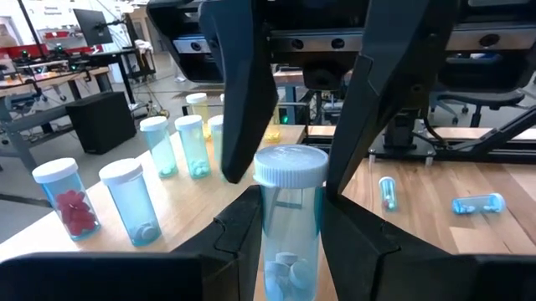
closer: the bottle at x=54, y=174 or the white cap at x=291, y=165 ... The white cap.
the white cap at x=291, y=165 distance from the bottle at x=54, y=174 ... 18.4 cm.
